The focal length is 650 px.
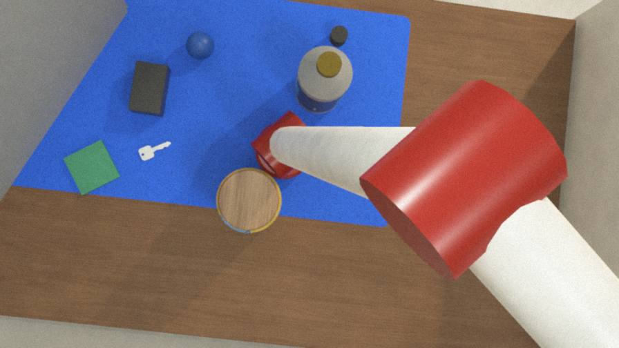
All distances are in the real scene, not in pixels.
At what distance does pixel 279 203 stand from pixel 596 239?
0.42 meters

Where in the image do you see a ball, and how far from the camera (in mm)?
[200,45], 899 mm

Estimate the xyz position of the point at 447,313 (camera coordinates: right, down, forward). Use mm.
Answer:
(201, 204, 940)

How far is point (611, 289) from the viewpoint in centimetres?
27.8

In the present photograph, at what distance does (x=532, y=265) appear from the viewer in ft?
0.89

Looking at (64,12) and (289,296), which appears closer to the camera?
(64,12)

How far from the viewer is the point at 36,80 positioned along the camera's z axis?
2.600 ft

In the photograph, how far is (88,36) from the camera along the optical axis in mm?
856

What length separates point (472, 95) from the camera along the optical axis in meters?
0.27

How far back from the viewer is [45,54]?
0.77 m

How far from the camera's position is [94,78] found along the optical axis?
0.93 m

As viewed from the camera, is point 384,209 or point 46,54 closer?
point 384,209

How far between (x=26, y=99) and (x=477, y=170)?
0.69 meters

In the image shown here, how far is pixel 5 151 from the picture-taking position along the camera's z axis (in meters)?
0.83

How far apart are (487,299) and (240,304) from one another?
1.181 feet

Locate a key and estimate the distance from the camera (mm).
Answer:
(150,150), 922 mm

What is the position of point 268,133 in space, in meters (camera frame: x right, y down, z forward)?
(-0.052, -0.051, 0.817)

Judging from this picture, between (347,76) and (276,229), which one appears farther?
(276,229)

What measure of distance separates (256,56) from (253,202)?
0.829ft

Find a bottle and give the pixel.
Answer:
(322,79)

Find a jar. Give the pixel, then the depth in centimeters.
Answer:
(249, 200), 79.9 centimeters
